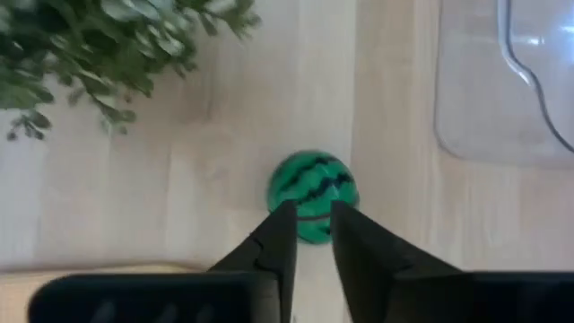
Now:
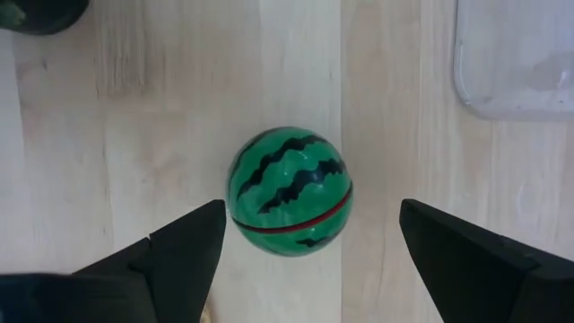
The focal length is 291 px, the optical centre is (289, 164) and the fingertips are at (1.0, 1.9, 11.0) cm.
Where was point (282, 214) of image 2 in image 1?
[309, 208]
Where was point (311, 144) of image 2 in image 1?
[332, 161]
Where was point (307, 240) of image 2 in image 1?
[325, 228]
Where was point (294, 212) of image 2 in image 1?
[318, 206]
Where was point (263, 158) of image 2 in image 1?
[298, 168]
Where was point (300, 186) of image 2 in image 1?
[324, 189]
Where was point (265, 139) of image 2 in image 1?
[299, 156]
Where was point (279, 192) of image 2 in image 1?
[309, 192]
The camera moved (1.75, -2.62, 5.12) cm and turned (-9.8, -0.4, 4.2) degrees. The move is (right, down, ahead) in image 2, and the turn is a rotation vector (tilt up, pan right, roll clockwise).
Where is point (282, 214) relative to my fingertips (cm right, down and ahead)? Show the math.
Same point in image 1: (309, 208)
Lens distortion: small
With the camera's turn undone = (309, 208) rotated by (9.8, 0.4, -4.2) degrees = (312, 156)
Shift in y = 156 - 214 = -58 px
Pixels from centre = 156 - 164 = -8 px
Depth = (focal length * move down - pixels from centre * move ahead) / shift = (291 * (-2.62) - (-8) * 5.12) / (-58) = (-762.42 - (-40.96)) / (-58) = -721.46 / (-58) = 12.4 cm
Right of the camera = (x - centre x) * depth / focal length = (282 - 289) * 12.4 / 291 = -0.3 cm
Down from the camera = (y - centre y) * depth / focal length = (214 - 164) * 12.4 / 291 = 2.1 cm
Offset = (right, down, depth) - fingertips = (-0.3, 2.1, 12.4) - (1.0, 1.9, 11.0) = (-1.3, 0.2, 1.4) cm
Between the fingers? maybe
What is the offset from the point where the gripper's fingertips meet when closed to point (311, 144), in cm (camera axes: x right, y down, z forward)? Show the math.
Same point in image 1: (332, 161)
Lens distortion: small
With the camera's turn undone = (332, 161) rotated by (9.8, 0.4, -4.2) degrees = (333, 107)
Shift in y = 107 - 144 = -37 px
Pixels from centre = 107 - 164 = -57 px
Depth = (focal length * move down - pixels from centre * move ahead) / shift = (291 * (-2.62) - (-57) * 5.12) / (-37) = (-762.42 - (-291.84)) / (-37) = -470.58 / (-37) = 12.7 cm
Right of the camera = (x - centre x) * depth / focal length = (311 - 289) * 12.7 / 291 = 1.0 cm
Down from the camera = (y - centre y) * depth / focal length = (144 - 164) * 12.7 / 291 = -0.9 cm
Offset = (right, down, depth) - fingertips = (1.0, -0.9, 12.7) - (1.0, 1.9, 11.0) = (0.0, -2.8, 1.7) cm
Between the fingers? no
